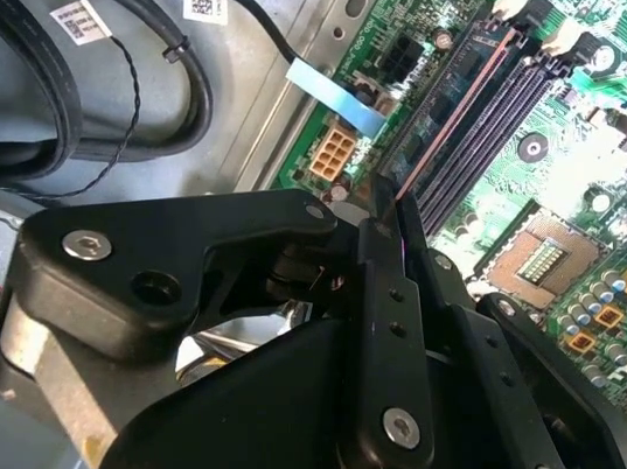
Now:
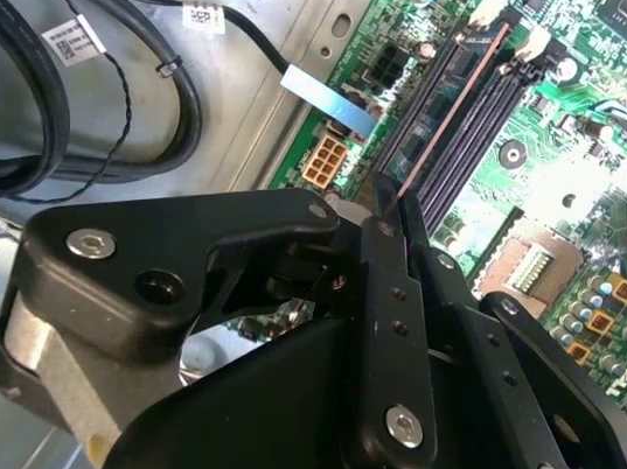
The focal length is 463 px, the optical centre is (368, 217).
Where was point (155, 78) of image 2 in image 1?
[163, 61]
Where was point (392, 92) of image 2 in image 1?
[407, 81]
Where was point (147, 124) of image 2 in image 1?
[158, 104]
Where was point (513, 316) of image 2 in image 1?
on the gripper
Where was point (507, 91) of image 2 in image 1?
[531, 85]
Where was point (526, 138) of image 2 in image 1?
[549, 131]
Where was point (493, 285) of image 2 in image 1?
[502, 275]
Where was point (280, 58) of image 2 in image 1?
[287, 47]
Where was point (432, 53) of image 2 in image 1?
[448, 44]
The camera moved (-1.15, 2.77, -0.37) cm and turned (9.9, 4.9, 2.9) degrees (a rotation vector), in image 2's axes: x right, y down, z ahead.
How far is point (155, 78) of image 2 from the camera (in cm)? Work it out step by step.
In image 1: (163, 61)
Lens distortion: small
Without the rotation = (163, 61) rotated by (-9.9, -4.9, -2.9) degrees = (117, 153)
Shift in y = 153 - 78 = 75 px
Pixels from centre = 153 - 217 = -64 px
Depth = (focal length × move down - pixels from centre × move ahead) / shift = (463 × 2.77 - (-64) × (-0.37)) / 75 = (1282.51 - 23.68) / 75 = 1258.83 / 75 = 16.8 cm
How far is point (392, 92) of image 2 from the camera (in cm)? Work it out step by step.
In image 1: (407, 81)
Lens distortion: small
Without the rotation = (407, 81) rotated by (-9.9, -4.9, -2.9) degrees = (362, 164)
Shift in y = 164 - 92 = 72 px
Pixels from centre = 164 - 217 = -53 px
Depth = (focal length × move down - pixels from centre × move ahead) / shift = (463 × 2.77 - (-53) × (-0.37)) / 72 = (1282.51 - 19.61) / 72 = 1262.9 / 72 = 17.5 cm
